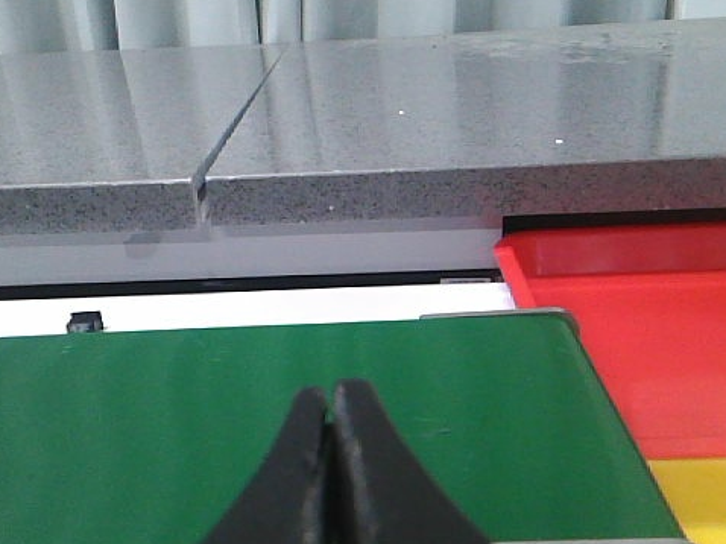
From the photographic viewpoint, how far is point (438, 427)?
1.028 feet

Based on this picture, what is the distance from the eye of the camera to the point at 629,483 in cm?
28.2

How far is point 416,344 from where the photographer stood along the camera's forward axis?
36.9 cm

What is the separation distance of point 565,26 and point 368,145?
617 mm

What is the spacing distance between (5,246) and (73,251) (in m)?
0.050

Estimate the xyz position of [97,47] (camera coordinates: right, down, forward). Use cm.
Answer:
(-40.2, -34.0, 110.7)

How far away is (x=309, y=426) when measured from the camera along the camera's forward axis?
3.94 inches

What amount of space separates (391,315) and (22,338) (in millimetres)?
248

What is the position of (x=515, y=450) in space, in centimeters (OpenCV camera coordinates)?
(5.9, 6.9, 30.0)

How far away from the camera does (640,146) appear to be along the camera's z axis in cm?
54.8

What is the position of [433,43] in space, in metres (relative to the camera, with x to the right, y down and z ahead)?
(0.095, -0.309, 1.007)

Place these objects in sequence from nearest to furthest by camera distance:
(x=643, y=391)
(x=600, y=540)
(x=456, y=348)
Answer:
(x=600, y=540), (x=456, y=348), (x=643, y=391)

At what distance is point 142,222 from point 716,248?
0.417 metres

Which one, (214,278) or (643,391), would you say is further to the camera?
(214,278)

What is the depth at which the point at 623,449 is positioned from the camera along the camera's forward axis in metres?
0.299

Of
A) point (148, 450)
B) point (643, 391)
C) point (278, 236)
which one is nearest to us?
point (148, 450)

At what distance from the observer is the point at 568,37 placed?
99.2cm

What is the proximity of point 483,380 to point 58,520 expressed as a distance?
18.3 centimetres

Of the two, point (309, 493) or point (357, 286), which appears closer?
point (309, 493)

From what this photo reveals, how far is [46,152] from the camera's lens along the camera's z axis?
605 millimetres

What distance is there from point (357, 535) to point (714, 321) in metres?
0.482

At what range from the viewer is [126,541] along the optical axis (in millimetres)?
264

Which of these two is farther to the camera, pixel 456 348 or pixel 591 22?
pixel 591 22
